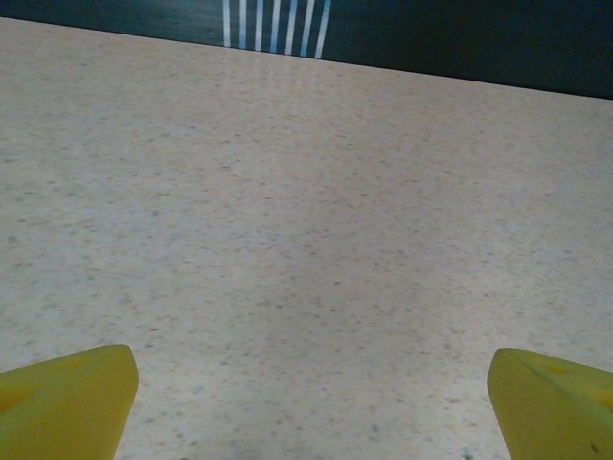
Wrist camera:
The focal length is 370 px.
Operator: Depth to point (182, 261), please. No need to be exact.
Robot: 29 cm.
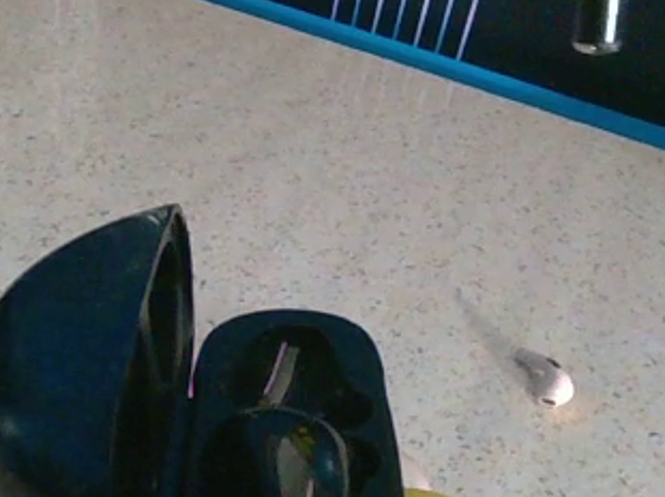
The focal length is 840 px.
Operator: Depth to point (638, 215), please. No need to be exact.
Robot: 51 cm.
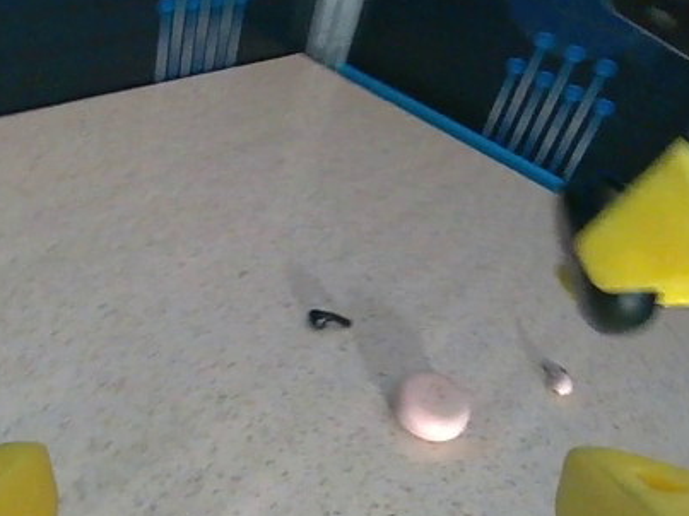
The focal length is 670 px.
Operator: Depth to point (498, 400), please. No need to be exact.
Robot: 47 cm.
